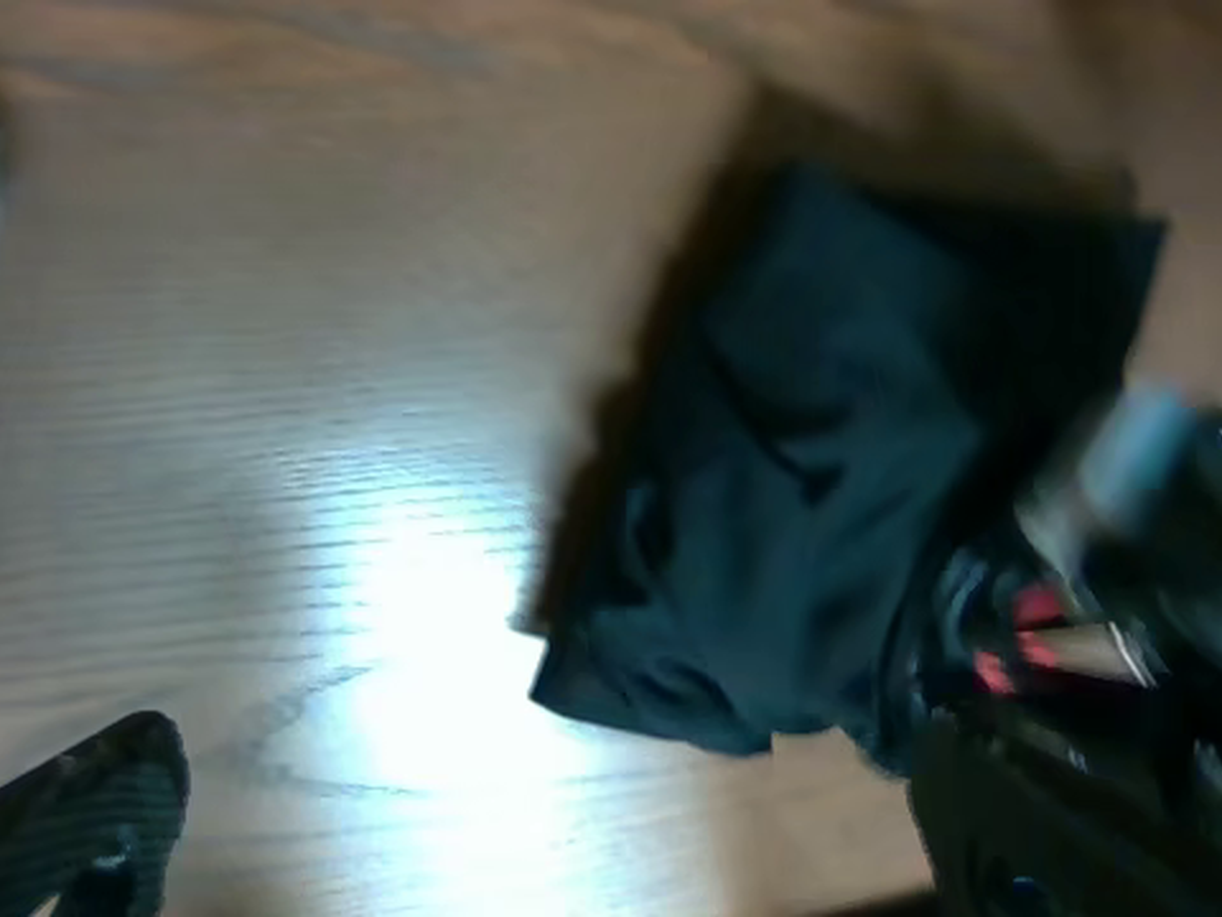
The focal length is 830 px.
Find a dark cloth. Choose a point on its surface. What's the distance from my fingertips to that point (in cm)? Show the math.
Where the fingertips would meet: pixel (542, 752), depth ≈ 9.5 cm
Dark cloth: pixel (910, 334), depth ≈ 25.8 cm
Forward = object depth − fingertip depth = 25.8 − 9.5 = 16.3 cm
Right of the fingertips ≈ 11.4 cm
Down from the fingertips ≈ -7.3 cm
Distance = √(forward² + right² + down²) = √(16.3² + 11.4² + (-7.3)²) = 21.2 cm
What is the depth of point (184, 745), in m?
0.284
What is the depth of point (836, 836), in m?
0.386
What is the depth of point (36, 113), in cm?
21.0
